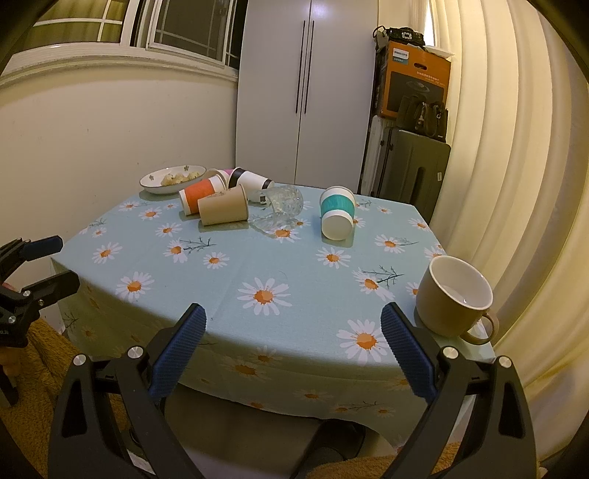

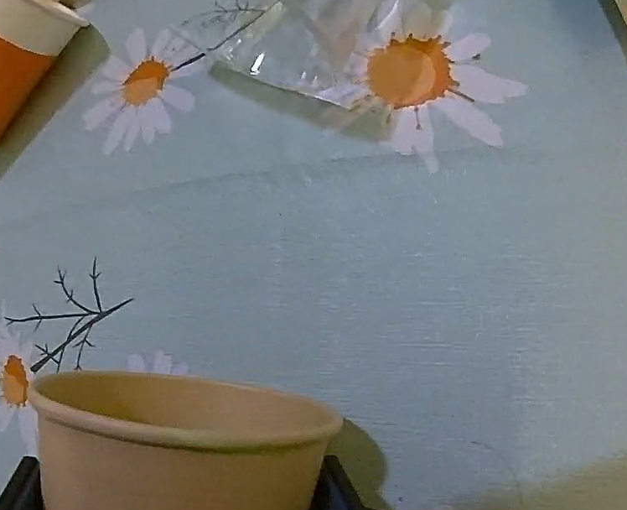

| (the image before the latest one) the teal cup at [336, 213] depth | 372 millimetres. |
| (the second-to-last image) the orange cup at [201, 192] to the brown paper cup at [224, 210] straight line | 80 millimetres. |
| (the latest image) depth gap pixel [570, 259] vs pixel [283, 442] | 35 millimetres. |
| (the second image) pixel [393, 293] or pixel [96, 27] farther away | Pixel [96, 27]. |
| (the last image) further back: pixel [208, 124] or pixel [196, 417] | Pixel [208, 124]. |
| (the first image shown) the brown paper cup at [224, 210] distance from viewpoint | 390 millimetres. |
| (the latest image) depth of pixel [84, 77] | 211 millimetres. |
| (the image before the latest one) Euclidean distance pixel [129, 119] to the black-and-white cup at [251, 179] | 688 millimetres. |
